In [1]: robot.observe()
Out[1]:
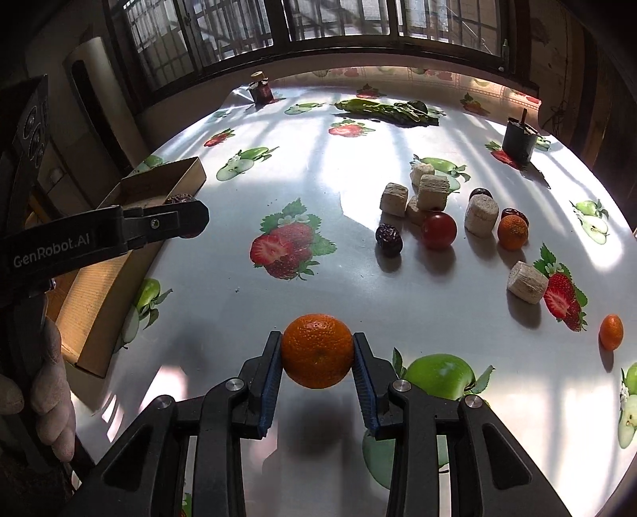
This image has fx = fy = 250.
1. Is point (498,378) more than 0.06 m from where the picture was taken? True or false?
True.
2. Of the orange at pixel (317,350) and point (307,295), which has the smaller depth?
orange at pixel (317,350)
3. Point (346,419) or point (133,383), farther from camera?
point (133,383)
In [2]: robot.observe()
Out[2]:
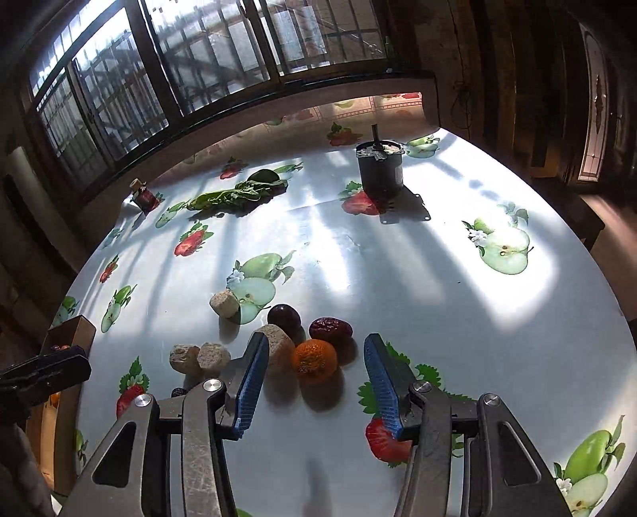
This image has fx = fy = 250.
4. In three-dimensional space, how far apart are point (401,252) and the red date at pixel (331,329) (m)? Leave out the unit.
0.109
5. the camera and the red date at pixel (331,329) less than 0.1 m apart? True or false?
False.
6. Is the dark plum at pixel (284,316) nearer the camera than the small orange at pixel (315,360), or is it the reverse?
small orange
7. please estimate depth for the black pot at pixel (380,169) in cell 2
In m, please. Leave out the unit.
0.268
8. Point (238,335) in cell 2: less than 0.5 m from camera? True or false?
True.
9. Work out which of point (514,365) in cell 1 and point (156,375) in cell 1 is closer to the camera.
point (514,365) in cell 1
